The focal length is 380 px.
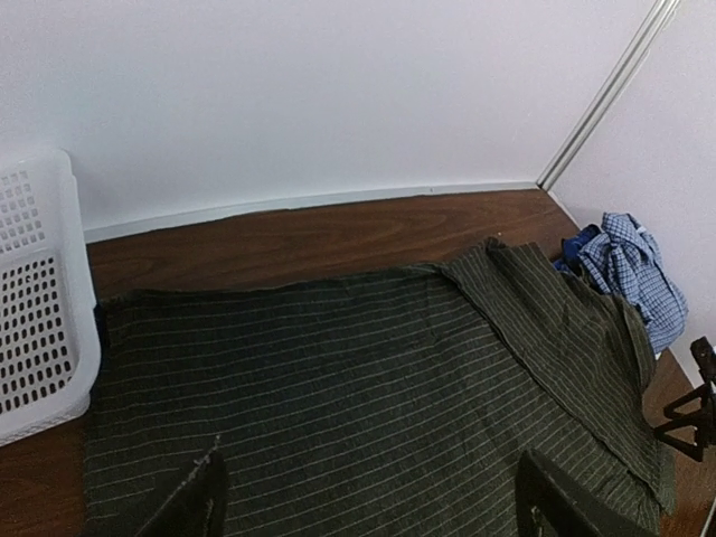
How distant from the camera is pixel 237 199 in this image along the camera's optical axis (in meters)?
0.437

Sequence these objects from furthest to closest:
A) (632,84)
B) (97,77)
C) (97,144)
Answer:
(632,84), (97,144), (97,77)

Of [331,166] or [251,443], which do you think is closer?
[251,443]

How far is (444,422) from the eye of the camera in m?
0.336

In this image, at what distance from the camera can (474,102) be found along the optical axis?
1.643 feet

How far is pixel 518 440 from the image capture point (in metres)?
0.341

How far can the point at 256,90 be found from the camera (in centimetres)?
34.0

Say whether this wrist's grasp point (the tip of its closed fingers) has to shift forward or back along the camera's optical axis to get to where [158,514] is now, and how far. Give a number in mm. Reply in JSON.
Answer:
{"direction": "back", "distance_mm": 35}

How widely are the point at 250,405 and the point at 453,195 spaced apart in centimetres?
46.1

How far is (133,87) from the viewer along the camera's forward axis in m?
0.268

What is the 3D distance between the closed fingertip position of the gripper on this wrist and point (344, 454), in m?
0.217

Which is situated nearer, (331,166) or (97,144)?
(97,144)

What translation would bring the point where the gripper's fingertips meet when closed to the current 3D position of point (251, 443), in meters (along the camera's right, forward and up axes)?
(-0.093, 0.177, -0.077)

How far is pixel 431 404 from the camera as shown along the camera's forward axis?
1.130 feet

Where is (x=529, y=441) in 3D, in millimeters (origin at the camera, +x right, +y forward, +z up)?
(170, 344, -168)

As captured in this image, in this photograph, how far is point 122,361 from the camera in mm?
260

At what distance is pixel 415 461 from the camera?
0.991 ft

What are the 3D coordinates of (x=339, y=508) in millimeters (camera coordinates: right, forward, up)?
(-22, 258, -179)

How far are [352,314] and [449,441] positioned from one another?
6.15 inches

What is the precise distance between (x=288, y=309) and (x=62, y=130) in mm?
286

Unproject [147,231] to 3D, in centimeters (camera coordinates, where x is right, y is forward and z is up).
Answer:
(-24.4, 36.7, 5.4)

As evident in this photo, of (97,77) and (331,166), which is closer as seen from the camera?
(97,77)

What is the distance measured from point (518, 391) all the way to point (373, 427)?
177mm

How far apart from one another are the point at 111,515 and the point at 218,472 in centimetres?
21.1

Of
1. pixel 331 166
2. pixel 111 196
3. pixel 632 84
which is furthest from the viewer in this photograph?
pixel 632 84

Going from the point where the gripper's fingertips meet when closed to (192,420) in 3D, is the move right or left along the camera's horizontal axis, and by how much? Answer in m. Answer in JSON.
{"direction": "left", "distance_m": 0.139}

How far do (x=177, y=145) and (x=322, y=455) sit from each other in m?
0.329
